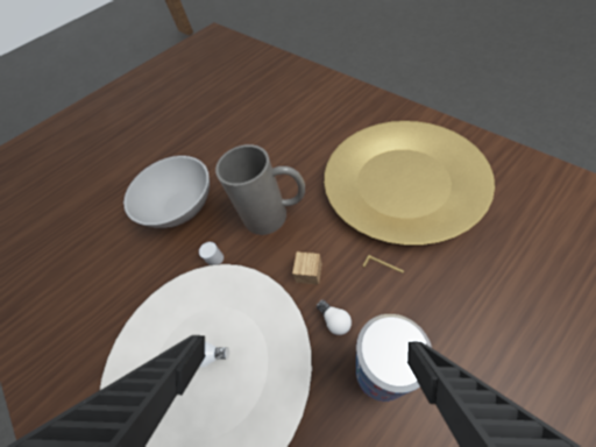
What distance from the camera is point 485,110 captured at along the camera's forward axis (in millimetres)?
1646

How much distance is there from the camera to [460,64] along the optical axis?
1.893 meters

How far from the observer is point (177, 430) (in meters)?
0.323

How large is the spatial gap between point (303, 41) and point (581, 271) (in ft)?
8.222

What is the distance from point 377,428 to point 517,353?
166 mm

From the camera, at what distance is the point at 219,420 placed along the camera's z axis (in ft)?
1.057

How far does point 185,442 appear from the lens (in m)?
0.315

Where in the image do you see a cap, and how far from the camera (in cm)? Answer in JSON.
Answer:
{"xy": [211, 254], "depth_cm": 40.9}

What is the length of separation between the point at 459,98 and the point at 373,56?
70.0 cm

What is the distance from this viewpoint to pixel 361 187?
18.11 inches

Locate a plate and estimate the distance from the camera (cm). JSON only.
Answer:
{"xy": [238, 384], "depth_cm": 33.8}

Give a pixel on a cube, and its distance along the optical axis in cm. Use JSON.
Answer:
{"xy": [307, 268], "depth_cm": 37.4}

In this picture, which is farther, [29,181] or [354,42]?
[354,42]

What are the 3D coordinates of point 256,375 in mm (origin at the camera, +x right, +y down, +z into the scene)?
(-47, 172, 340)

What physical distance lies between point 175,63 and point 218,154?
39.3 cm

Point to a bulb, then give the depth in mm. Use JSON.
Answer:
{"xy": [334, 318], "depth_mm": 338}

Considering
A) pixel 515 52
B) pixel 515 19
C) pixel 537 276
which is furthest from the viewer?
pixel 515 19

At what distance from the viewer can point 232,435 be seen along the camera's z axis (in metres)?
0.311

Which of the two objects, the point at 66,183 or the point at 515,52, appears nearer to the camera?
the point at 66,183

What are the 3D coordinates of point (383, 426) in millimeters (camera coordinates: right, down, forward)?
(85, 202, 300)

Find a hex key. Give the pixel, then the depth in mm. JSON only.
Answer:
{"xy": [381, 262], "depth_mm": 391}

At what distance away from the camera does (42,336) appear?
413 mm

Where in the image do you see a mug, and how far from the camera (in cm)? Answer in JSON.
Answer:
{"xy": [257, 192], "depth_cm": 37.0}
